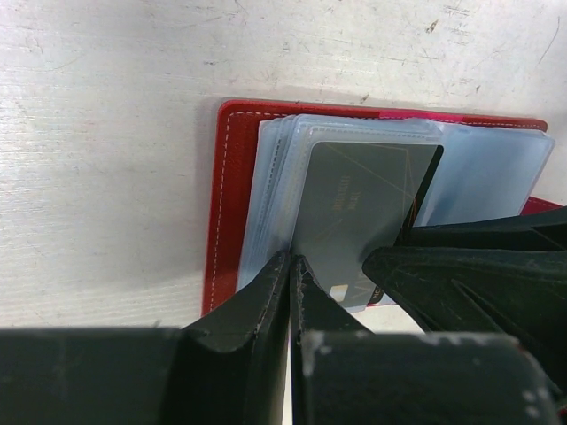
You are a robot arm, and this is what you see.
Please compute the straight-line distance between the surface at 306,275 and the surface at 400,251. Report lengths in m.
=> 0.054 m
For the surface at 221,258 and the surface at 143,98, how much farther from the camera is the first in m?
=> 0.039 m
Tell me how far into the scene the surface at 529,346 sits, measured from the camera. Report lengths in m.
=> 0.127 m
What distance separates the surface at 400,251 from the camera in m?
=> 0.150 m
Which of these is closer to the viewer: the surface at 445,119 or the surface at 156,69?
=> the surface at 156,69
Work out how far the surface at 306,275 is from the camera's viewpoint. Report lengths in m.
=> 0.114 m
